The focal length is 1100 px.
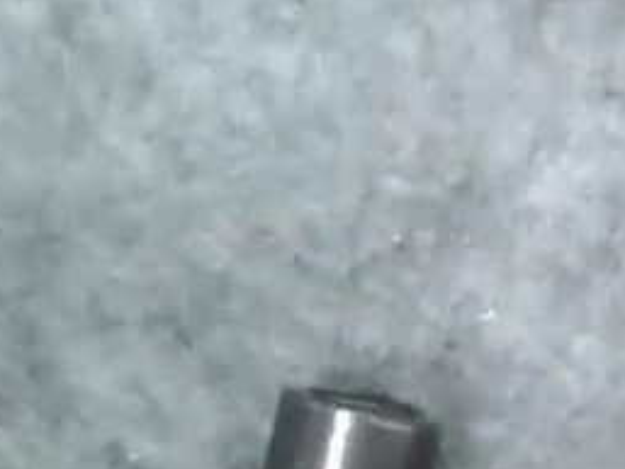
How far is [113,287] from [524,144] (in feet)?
0.195

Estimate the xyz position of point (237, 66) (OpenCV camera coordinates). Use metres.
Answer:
(-0.010, -0.023, 0.153)

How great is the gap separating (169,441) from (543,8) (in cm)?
7.8

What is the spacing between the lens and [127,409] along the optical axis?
5.86 inches

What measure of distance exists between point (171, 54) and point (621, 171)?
6.3cm

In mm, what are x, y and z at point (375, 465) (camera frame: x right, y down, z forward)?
(7, 26, 123)

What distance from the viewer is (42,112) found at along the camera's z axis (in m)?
0.151

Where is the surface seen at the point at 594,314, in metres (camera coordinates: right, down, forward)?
(0.039, 0.011, 0.152)

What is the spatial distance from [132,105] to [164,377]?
37mm

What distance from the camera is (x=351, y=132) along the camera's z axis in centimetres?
15.2

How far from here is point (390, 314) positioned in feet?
0.496

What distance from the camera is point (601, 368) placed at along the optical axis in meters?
0.151

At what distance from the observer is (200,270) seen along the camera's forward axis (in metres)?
0.151

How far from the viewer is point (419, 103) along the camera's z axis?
0.502 ft

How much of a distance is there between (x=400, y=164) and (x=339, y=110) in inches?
0.43

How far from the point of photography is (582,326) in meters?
0.152

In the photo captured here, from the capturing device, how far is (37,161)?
0.151 m

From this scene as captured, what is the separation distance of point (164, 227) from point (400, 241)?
3.2cm
